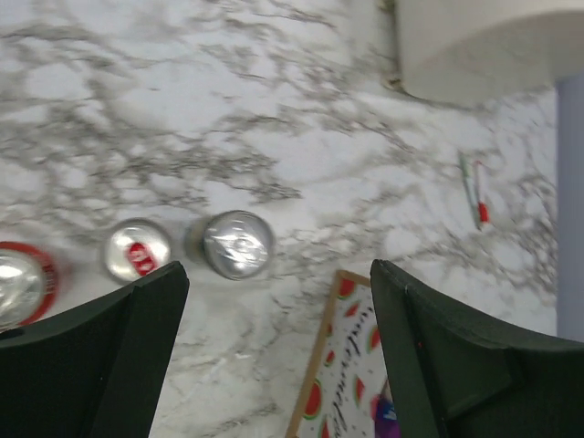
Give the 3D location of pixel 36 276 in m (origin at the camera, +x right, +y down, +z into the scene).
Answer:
(-0.182, 0.037, 0.249)

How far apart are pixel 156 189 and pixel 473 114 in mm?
532

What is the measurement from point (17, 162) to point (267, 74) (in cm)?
29.2

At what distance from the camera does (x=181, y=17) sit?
1.363 ft

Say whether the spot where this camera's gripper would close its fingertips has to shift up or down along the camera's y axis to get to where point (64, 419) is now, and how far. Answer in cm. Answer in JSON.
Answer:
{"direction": "down", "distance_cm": 2.0}

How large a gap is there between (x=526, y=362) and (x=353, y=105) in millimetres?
499

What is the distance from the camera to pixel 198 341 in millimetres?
401

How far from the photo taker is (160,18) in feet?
1.330

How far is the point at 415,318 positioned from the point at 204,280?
0.343 meters

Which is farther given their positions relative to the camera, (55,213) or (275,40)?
(275,40)

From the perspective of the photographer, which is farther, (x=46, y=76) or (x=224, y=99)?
(x=224, y=99)

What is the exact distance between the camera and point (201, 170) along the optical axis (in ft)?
1.360

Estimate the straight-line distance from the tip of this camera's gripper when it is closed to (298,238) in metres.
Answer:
0.312

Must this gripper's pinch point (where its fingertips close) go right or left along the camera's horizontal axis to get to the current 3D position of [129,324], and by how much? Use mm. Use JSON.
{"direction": "left", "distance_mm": 38}

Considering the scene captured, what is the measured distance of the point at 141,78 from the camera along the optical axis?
1.290ft

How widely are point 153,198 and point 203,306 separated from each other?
0.433ft

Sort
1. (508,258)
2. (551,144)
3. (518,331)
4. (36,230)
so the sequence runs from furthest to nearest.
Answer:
(551,144), (508,258), (36,230), (518,331)

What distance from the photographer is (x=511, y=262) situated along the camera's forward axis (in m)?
0.630

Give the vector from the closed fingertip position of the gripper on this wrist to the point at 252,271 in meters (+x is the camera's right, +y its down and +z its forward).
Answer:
(-0.026, 0.019, 0.131)

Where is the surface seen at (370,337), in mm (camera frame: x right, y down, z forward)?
(80, 119, 376)

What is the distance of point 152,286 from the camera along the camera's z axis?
0.114m

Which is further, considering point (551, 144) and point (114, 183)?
point (551, 144)

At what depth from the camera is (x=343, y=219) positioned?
49.1 centimetres

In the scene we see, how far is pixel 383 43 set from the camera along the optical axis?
1.773 ft

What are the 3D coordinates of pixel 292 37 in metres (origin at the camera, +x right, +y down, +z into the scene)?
(-0.004, -0.249, 0.476)

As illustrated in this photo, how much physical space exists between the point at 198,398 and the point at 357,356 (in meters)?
0.183

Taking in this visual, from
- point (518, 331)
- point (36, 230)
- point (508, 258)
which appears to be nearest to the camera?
point (518, 331)
